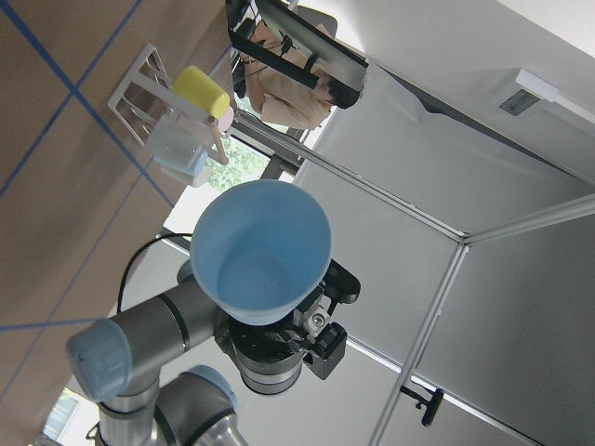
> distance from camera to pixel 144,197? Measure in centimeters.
Pixel 144,197 sits about 112.5 centimeters away.
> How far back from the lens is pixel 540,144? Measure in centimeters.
It's roughly 285.2 centimeters from the lens.
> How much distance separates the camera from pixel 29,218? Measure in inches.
27.3 inches.
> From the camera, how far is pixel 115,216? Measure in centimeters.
Close to 101.8 centimeters.
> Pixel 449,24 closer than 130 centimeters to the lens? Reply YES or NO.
NO
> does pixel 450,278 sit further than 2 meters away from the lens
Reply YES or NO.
NO
